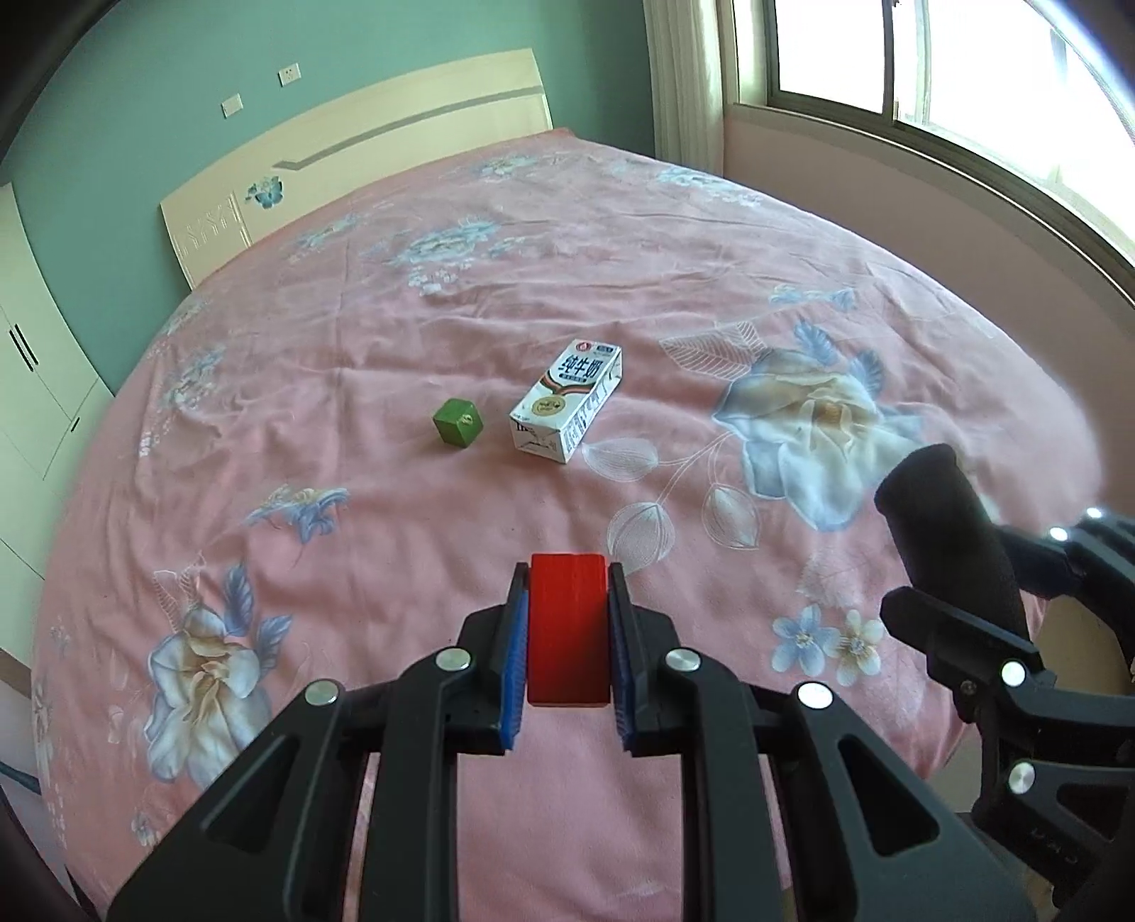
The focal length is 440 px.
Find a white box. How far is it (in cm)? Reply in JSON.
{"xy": [553, 418], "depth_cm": 33.0}
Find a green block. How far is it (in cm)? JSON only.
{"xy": [459, 424], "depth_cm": 36.2}
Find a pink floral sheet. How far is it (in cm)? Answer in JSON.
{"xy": [274, 523], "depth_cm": 33.3}
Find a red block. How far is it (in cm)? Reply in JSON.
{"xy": [569, 648], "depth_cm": 9.8}
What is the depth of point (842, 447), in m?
0.315
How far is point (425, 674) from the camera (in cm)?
7.3
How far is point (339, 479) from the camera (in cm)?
36.3
